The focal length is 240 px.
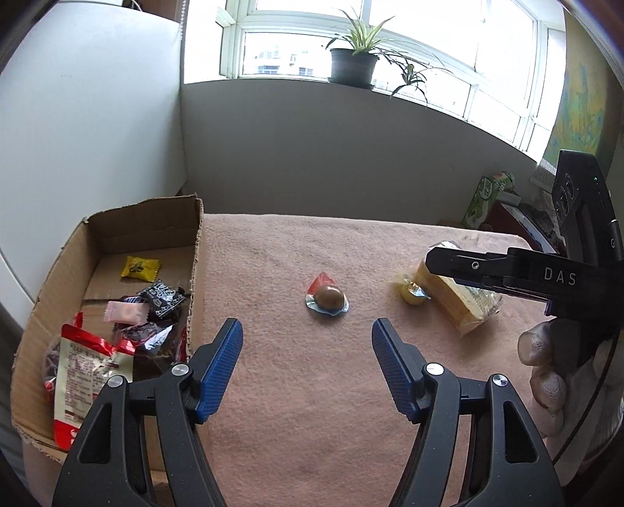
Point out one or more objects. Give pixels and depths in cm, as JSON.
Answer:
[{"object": "pink-covered bench", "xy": [293, 390], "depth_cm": 16.1}, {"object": "cardboard box", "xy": [117, 250], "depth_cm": 23.3}, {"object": "black-and-white packet", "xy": [162, 300], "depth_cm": 16.5}, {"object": "brown egg-shaped snack", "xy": [330, 297], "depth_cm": 21.6}, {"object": "yellow candy", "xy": [140, 268], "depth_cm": 21.0}, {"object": "pink packet", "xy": [127, 312], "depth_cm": 15.8}]

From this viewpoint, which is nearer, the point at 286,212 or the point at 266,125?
the point at 266,125

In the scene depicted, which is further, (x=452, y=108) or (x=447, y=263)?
(x=452, y=108)

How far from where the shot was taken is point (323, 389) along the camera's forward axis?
0.164 metres

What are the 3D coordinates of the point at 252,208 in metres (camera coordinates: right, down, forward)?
(-0.185, -0.171, 0.783)

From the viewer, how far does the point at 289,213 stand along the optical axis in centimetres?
81.1

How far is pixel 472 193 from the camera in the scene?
0.813 metres

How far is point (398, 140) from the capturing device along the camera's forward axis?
2.178 feet

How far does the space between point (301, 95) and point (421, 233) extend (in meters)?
0.505

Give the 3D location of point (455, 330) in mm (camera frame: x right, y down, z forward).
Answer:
(158, 76, 214)

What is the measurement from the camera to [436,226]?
360mm

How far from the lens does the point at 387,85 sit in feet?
3.735

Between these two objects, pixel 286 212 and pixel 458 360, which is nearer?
pixel 458 360

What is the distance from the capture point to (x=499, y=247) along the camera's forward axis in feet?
1.142

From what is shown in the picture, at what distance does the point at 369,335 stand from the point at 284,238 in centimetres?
15.5

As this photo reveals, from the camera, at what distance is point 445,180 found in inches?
30.28

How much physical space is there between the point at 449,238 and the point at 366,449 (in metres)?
0.331

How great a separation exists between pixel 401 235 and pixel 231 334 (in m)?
0.290
